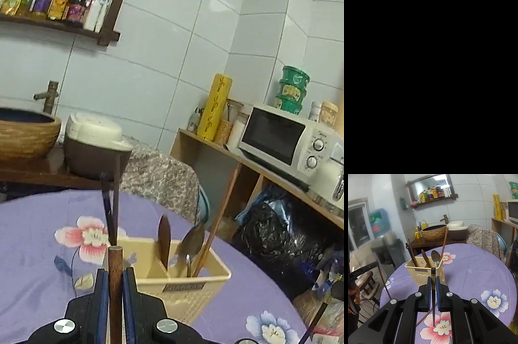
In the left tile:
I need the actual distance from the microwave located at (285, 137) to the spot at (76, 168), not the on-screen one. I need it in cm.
84.5 cm

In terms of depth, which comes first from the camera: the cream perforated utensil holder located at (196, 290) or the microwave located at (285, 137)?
The cream perforated utensil holder

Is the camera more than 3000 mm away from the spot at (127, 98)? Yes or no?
No

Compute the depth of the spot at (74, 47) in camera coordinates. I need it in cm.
106.6 cm

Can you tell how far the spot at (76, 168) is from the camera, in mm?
826 mm

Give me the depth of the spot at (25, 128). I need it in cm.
71.1 cm

